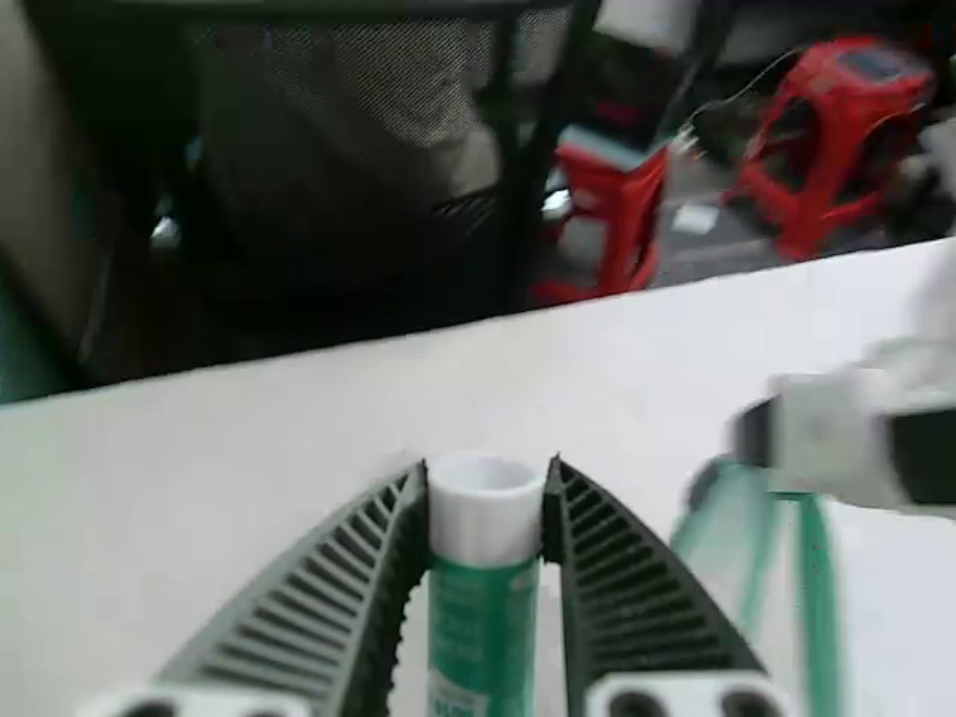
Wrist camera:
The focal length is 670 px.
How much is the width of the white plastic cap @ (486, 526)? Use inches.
0.8 inches
